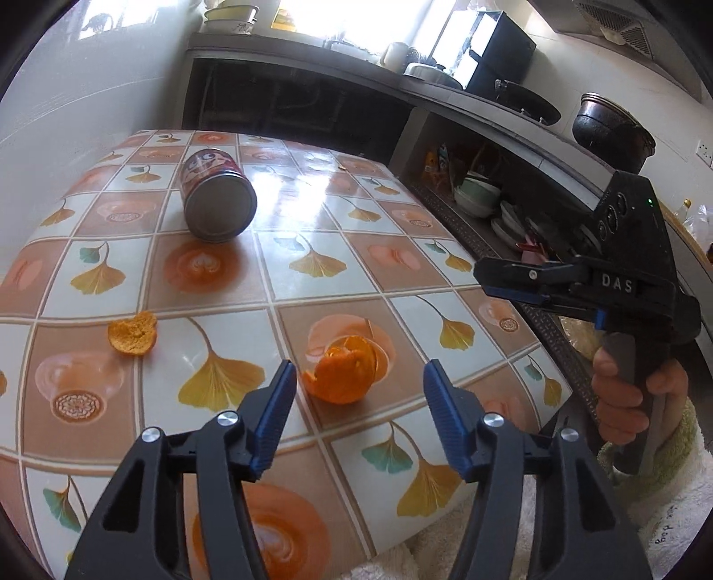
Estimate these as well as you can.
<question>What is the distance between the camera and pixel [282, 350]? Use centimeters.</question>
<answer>The distance between the lens and pixel [282, 350] is 16.7cm.</answer>
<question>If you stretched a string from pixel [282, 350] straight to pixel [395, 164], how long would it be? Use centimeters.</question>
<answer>The distance separating pixel [282, 350] and pixel [395, 164] is roughly 115.7cm.</answer>
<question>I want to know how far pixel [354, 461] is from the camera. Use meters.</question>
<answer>The depth of pixel [354, 461] is 0.131m.</answer>
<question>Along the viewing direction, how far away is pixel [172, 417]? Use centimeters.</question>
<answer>From the lens, pixel [172, 417] is about 11.1cm away.</answer>
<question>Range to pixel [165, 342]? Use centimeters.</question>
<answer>In camera coordinates, pixel [165, 342] has a depth of 13.8cm.</answer>
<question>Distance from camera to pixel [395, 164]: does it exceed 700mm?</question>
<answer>Yes</answer>
